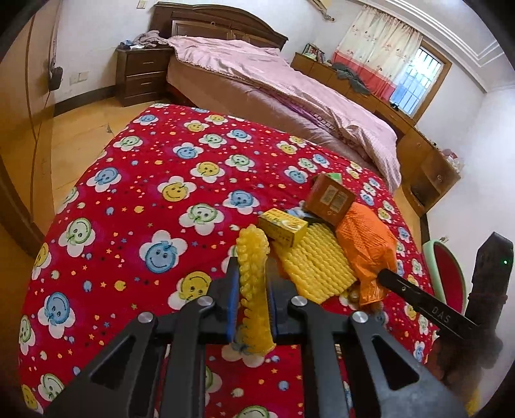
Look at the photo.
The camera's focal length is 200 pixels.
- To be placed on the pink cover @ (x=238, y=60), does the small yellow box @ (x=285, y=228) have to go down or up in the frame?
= up
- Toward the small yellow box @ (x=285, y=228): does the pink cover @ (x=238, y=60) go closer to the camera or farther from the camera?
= closer
